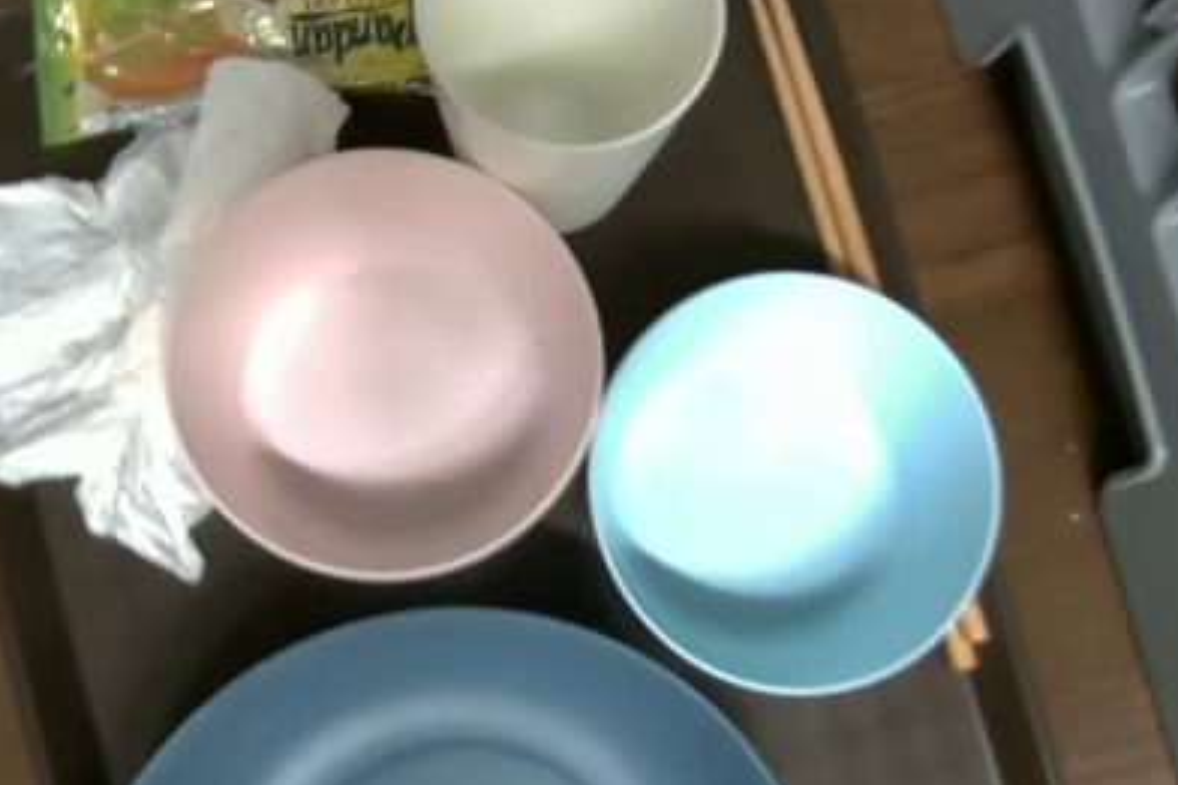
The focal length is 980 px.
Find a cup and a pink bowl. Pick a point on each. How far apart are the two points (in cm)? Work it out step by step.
Cup: at (572, 64), depth ≈ 26.3 cm
Pink bowl: at (386, 332), depth ≈ 31.3 cm
Offset in the image plane ≈ 8.6 cm
Depth offset = 31.3 - 26.3 = 5.0 cm
Distance = sqrt(offset in the image plane^2 + depth offset^2) = sqrt(8.6^2 + 5.0^2) = 9.9 cm
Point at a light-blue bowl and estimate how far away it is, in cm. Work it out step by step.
Location: (821, 642)
Edge pixels: (794, 275), (794, 693)
Span in pixels = 693 - 275 = 418 px
True span ≈ 12.0 cm
Distance from the camera = focal length * true span / span in pixels = 980 * 12.0 / 418 = 28.1 cm
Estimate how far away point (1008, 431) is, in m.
0.334
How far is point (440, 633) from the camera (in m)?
0.271
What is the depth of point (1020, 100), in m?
0.340
